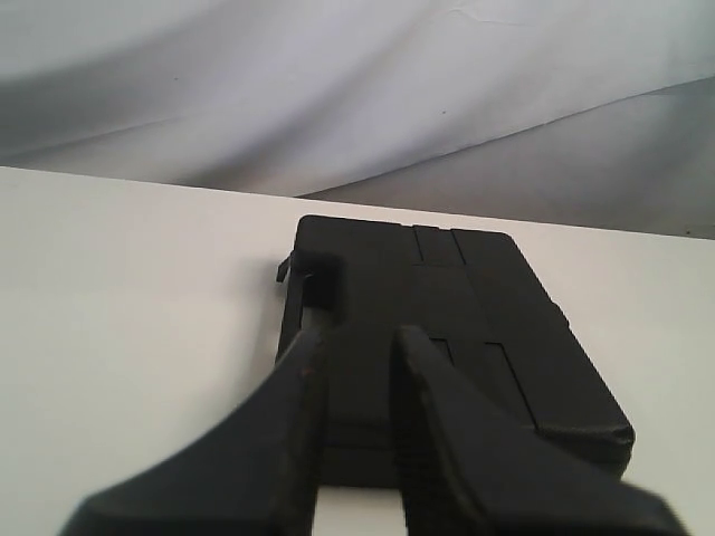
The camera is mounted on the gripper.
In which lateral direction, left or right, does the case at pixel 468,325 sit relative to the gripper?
right
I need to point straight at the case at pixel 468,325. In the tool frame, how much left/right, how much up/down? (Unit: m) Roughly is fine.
0.08 right, then 0.11 down
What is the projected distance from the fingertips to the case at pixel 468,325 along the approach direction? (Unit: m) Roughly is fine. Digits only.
0.23
